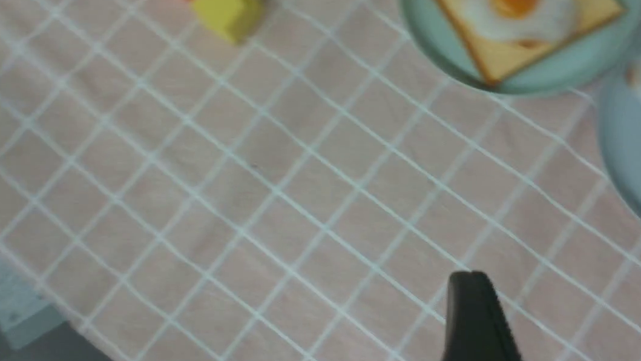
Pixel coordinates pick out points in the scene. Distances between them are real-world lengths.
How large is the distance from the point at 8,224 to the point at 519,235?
1.230 ft

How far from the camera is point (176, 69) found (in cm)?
43.6

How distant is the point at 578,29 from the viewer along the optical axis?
1.236 feet

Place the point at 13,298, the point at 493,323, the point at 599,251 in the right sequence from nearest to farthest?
1. the point at 493,323
2. the point at 599,251
3. the point at 13,298

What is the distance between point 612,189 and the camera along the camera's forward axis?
0.37 metres

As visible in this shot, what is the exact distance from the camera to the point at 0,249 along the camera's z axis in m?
0.42

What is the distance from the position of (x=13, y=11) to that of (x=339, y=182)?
1.000ft

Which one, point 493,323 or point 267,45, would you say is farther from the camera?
point 267,45

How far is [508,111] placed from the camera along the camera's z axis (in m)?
0.39

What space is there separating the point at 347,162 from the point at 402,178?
4.2 centimetres

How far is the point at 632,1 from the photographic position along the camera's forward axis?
1.253ft

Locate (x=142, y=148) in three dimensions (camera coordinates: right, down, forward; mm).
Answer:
(-135, -25, 427)

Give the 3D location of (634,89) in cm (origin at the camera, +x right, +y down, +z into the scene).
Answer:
(22.2, -6.4, 37.9)

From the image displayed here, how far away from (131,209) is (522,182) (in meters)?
0.29

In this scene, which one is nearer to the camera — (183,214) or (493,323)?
(493,323)

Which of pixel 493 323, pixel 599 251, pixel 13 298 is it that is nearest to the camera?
pixel 493 323

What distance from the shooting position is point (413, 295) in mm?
378

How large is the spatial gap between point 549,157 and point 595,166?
3.2 cm

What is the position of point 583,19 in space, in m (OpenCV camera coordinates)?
(0.185, -0.114, 0.378)

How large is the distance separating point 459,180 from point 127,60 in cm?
27.3

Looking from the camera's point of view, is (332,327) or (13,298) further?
(13,298)

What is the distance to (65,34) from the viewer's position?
454mm

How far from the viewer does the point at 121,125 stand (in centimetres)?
43.3
